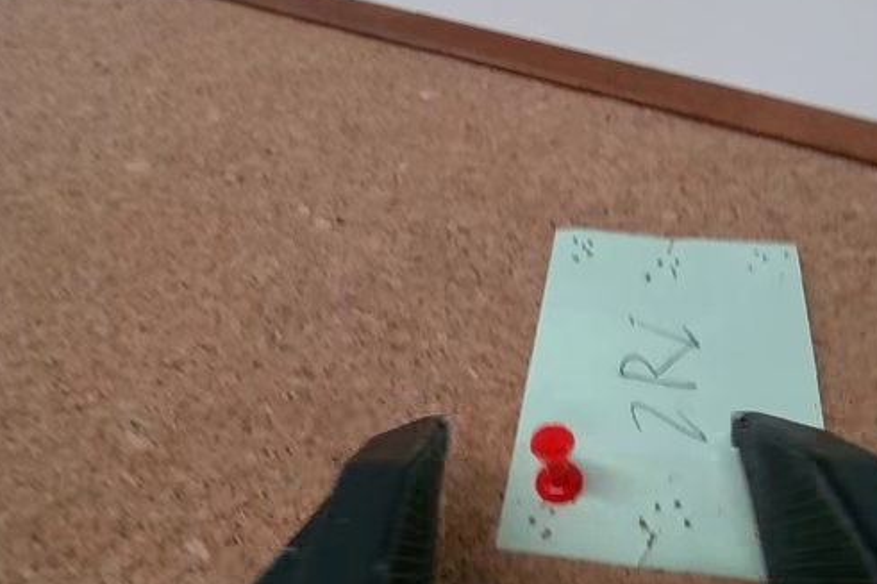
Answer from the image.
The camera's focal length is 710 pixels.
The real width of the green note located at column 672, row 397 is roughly 5.1 centimeters.
